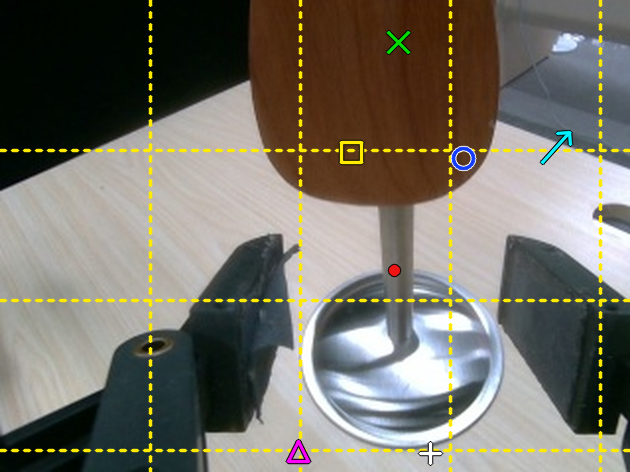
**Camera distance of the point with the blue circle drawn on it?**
13.8 cm.

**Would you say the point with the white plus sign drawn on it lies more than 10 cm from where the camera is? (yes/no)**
Yes.

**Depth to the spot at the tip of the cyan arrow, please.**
165.7 cm.

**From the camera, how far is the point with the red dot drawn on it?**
25.8 cm.

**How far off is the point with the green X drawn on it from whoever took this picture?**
11.8 cm.

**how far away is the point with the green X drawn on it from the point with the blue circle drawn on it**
4.3 cm.

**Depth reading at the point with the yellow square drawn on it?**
14.1 cm.

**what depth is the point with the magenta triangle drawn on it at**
27.6 cm.

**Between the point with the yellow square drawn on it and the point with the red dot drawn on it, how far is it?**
13.2 cm.

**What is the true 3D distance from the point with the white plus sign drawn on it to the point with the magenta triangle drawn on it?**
8.4 cm.

